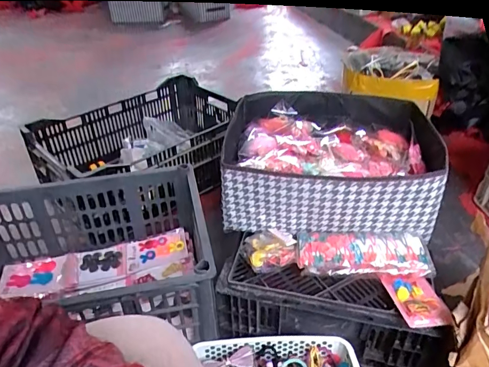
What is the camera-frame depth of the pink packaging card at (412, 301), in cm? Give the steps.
Edges: (380, 276), (452, 324)
Real size across the line of sight ≈ 14.7 cm
Apparent size = √((452 − 380)² + (324 − 276)²) = 87 px
Focal length ≈ 400 px
Depth = focal length × real size / apparent size = 400 × 14.7 / 87 = 67.6 cm
